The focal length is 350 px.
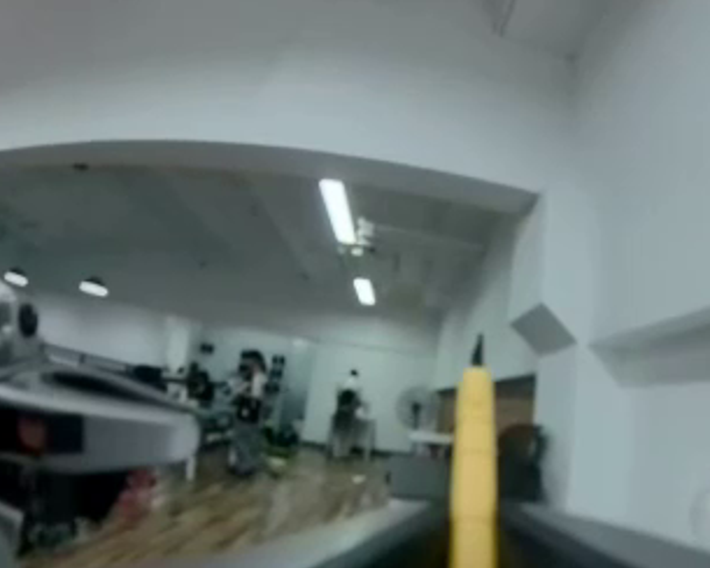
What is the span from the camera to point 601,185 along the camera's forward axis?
1.107 metres

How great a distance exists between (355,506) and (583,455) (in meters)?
3.487

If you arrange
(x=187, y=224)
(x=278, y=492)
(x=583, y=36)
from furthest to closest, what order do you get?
1. (x=187, y=224)
2. (x=278, y=492)
3. (x=583, y=36)

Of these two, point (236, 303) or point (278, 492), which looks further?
point (236, 303)

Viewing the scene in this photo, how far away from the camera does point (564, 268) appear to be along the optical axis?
1135mm

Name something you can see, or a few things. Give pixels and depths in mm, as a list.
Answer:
- knife (469, 541): 89 mm

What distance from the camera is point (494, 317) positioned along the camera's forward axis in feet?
8.838

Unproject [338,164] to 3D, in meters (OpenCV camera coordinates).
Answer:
(-0.083, -0.519, 1.557)

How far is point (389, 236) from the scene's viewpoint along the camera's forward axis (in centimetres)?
383.6

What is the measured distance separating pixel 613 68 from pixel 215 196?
187.82 inches

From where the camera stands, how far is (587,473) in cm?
87.9

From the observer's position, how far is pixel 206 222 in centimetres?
566.2

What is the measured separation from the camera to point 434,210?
12.353ft

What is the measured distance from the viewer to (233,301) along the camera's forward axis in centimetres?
695.0

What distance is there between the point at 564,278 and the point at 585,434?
22.93 inches

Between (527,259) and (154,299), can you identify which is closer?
(527,259)

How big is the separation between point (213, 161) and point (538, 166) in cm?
152.8

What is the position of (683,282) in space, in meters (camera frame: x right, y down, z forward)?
(0.755, -0.031, 0.584)
